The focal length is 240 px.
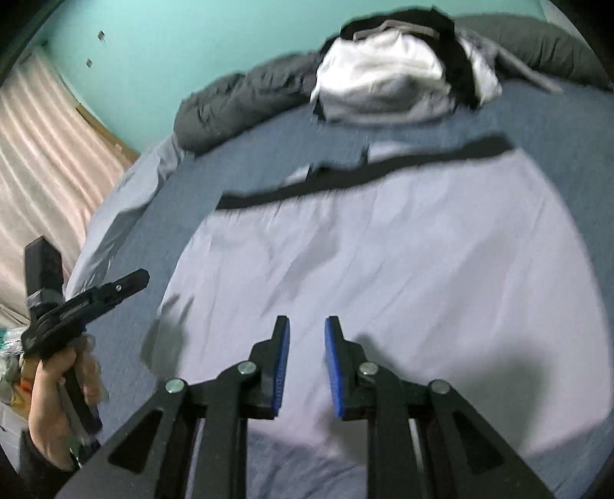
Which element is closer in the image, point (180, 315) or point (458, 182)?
point (458, 182)

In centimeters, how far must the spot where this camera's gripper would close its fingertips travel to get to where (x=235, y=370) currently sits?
5.9

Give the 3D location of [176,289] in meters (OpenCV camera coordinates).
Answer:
(-0.195, 0.037, 0.313)

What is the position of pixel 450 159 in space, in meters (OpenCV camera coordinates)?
(0.173, -0.128, 0.229)

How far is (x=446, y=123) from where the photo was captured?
305 mm

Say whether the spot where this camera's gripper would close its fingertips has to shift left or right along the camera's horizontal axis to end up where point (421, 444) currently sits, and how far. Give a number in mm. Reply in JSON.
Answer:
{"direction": "right", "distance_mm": 38}

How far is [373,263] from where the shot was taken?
0.207 metres

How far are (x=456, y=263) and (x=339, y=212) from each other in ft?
0.460

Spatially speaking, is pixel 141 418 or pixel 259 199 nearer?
pixel 141 418

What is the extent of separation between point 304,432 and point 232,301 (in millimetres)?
154

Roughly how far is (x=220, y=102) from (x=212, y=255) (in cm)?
69.3

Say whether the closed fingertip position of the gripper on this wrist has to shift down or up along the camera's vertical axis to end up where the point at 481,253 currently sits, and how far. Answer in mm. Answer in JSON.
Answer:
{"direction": "up", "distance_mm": 46}

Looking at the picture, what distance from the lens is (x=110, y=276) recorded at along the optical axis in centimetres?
63.6

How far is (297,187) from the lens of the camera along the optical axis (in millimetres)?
320

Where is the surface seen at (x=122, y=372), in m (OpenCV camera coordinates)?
(-0.362, 0.211, 0.320)

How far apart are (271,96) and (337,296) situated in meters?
0.667

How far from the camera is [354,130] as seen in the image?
40.3 cm

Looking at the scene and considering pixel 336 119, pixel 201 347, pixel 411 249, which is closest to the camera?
pixel 411 249

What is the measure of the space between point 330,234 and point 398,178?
0.113m

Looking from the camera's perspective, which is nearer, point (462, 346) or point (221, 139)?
point (462, 346)

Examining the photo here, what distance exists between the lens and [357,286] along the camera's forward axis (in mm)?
202

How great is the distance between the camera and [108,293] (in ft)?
0.588

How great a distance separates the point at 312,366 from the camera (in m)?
0.180

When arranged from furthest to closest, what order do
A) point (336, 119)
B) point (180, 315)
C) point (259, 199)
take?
point (336, 119)
point (259, 199)
point (180, 315)

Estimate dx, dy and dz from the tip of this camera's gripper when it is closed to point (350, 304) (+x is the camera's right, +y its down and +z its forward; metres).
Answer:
(0.035, -0.003, 0.066)

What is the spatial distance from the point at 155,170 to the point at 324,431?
3.917 ft

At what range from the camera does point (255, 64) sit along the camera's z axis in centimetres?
76.3
